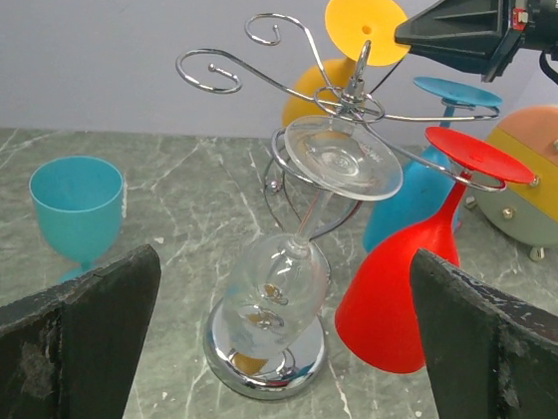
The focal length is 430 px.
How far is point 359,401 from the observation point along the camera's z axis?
490 mm

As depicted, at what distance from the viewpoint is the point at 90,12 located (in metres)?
0.65

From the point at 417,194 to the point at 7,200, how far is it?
1.780ft

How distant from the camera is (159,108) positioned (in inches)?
30.56

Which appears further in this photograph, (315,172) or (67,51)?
(67,51)

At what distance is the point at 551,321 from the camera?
0.08m

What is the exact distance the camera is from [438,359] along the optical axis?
116 millimetres

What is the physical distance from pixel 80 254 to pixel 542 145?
698 millimetres

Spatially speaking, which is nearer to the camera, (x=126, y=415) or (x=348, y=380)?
(x=126, y=415)

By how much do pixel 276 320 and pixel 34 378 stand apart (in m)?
0.22

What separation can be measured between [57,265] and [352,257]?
0.41m

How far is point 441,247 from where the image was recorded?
0.967ft

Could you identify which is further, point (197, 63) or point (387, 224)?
point (197, 63)

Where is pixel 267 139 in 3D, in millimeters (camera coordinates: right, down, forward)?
(-22, -142, 872)

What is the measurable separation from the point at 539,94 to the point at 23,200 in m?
1.03

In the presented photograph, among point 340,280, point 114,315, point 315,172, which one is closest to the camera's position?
point 114,315

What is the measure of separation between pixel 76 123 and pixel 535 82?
3.182 feet

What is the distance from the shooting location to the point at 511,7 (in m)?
0.32

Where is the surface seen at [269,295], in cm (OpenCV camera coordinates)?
(-0.6, 5.6, 28.3)

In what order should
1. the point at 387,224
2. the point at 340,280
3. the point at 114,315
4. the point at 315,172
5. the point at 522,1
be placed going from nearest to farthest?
1. the point at 114,315
2. the point at 315,172
3. the point at 522,1
4. the point at 387,224
5. the point at 340,280

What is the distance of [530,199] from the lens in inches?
28.30

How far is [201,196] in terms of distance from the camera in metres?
0.70

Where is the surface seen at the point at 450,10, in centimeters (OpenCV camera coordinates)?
(14.3, -16.6, 34.6)
